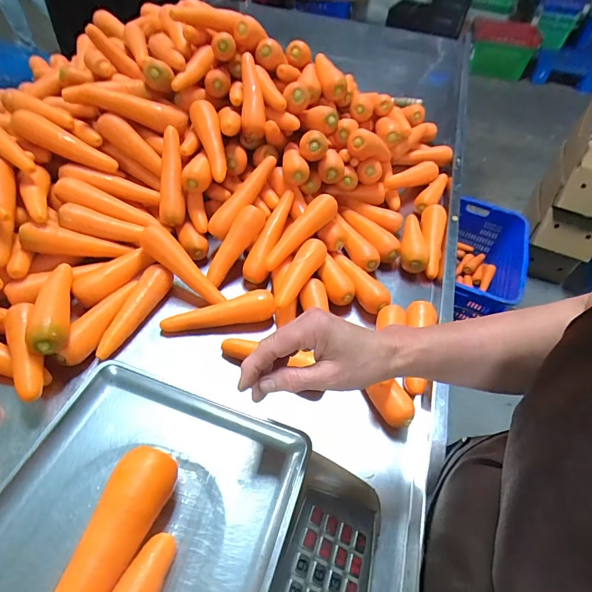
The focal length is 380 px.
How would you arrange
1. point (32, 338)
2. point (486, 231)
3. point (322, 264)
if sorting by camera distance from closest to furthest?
1. point (32, 338)
2. point (322, 264)
3. point (486, 231)

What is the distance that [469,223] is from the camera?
1852 mm

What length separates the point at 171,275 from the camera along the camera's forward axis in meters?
0.61

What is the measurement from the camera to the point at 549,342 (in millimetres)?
329

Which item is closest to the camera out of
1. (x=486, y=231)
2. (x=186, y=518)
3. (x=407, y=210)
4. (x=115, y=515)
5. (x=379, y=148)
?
(x=115, y=515)

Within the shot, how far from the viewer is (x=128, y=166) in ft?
2.25

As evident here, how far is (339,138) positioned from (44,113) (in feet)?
1.73

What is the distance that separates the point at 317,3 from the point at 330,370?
2.64m

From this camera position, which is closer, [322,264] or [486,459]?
[486,459]

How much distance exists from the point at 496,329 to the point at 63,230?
611mm

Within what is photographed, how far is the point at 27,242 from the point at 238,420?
44.8 cm

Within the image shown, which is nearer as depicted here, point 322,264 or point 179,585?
point 179,585

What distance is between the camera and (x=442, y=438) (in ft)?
1.55

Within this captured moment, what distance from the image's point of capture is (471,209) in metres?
1.81

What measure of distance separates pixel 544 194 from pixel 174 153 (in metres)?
2.04

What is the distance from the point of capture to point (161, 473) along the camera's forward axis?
1.019 feet

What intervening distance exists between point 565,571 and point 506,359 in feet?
0.61

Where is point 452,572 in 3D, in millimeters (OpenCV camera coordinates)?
(121, 214, 293)

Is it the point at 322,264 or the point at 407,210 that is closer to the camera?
the point at 322,264

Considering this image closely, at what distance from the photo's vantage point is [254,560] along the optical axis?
1.029 ft

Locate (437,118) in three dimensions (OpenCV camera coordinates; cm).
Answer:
(55.3, -69.2, 147.6)

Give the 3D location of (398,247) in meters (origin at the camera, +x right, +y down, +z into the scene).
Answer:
(0.189, -0.090, 0.695)

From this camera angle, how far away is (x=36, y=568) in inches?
11.65
